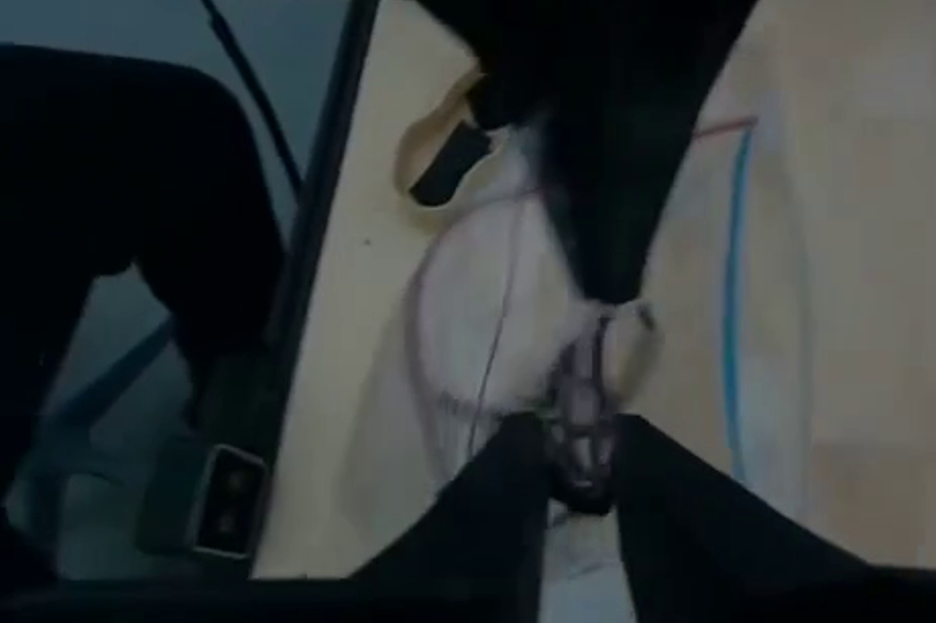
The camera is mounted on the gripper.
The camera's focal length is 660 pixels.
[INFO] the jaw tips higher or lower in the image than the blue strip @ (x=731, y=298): lower
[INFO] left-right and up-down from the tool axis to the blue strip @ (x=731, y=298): right: 9.8 centimeters and down: 4.4 centimeters
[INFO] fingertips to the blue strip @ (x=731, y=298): 23.8 centimeters
